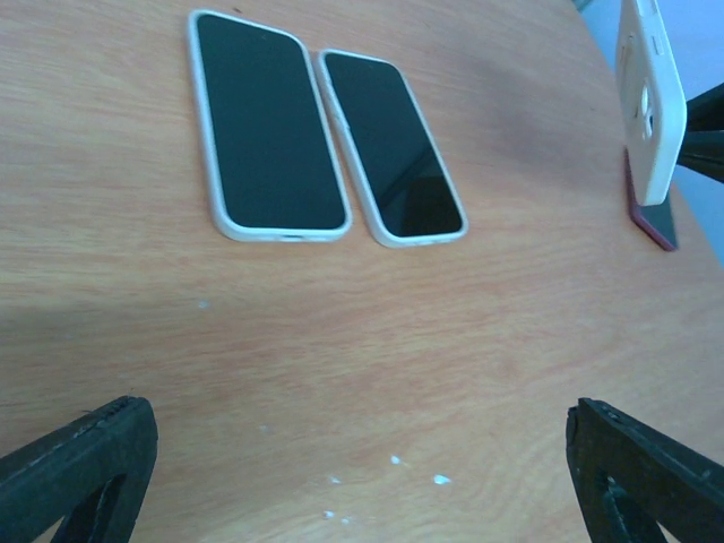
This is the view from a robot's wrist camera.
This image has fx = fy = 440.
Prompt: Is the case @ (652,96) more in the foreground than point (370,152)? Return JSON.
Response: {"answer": true}

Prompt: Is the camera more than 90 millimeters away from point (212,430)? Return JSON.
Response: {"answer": true}

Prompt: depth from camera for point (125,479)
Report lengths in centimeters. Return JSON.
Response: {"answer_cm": 8}

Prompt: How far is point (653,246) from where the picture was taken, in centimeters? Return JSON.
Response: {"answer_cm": 47}

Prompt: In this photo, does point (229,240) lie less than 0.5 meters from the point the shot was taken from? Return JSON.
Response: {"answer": true}

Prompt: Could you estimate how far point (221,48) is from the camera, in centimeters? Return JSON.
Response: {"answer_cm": 25}

